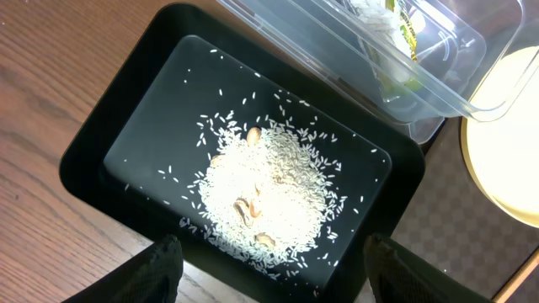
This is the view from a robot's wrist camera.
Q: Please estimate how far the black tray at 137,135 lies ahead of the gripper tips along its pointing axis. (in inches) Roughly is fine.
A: 7 inches.
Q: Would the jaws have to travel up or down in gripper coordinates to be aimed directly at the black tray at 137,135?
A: Down.
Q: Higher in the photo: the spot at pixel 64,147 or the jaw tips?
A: The spot at pixel 64,147.
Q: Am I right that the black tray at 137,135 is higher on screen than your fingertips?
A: Yes.
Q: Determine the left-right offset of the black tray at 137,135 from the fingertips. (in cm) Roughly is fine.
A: Left: 13 centimeters.
